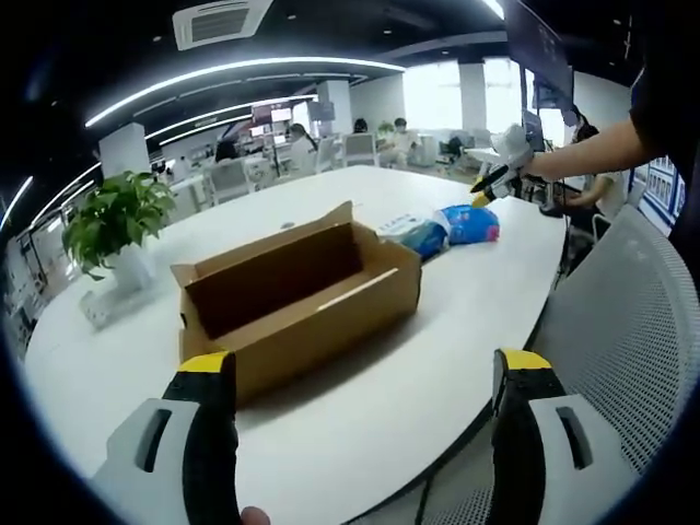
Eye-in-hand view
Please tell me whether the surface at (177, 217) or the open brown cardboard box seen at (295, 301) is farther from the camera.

The surface at (177, 217) sits farther back.

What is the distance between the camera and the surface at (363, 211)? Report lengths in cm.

About 65.2 centimeters.

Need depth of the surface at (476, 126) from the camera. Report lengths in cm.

Depth: 394.3 centimeters.

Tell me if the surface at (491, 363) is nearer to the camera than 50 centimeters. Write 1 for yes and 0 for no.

1

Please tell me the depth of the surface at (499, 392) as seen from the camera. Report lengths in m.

Maybe 0.067 meters.

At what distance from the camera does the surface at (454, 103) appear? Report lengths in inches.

Looks like 160.7 inches.

